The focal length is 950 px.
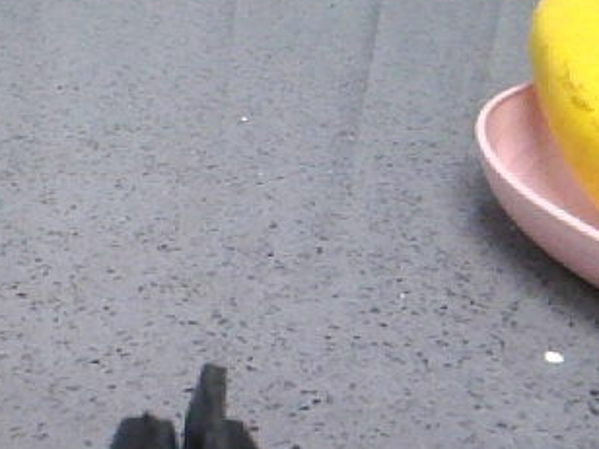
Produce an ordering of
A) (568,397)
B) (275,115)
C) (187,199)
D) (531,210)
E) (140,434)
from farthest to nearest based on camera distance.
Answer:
(275,115), (187,199), (531,210), (568,397), (140,434)

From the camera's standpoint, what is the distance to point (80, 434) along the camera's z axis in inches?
8.35

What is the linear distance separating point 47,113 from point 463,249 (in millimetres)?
177

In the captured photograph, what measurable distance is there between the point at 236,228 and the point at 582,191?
0.129m

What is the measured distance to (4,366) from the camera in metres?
0.231

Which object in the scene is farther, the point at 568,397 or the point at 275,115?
the point at 275,115

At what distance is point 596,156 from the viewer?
0.314 m

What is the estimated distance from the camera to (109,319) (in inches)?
10.06

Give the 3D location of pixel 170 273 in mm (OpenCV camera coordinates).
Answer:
(-38, 14, 282)

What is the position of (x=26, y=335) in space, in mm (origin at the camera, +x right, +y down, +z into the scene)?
(-72, 29, 244)

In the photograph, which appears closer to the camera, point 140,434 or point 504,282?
point 140,434

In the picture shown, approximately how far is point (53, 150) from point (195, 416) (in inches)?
9.88

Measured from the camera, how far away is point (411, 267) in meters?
0.303

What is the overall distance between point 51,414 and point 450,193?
7.37 inches

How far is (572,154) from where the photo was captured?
32.7 cm

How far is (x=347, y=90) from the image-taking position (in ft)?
1.479

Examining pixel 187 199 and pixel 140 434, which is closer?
pixel 140 434

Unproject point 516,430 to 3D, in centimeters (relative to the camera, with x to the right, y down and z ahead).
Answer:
(5.2, 5.0, 23.5)

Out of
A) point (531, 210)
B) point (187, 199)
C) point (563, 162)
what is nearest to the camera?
point (531, 210)

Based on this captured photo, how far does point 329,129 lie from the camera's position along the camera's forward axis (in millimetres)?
402

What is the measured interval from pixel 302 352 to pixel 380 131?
172 millimetres

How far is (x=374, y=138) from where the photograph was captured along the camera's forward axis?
1.307 ft

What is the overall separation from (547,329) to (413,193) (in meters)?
0.089
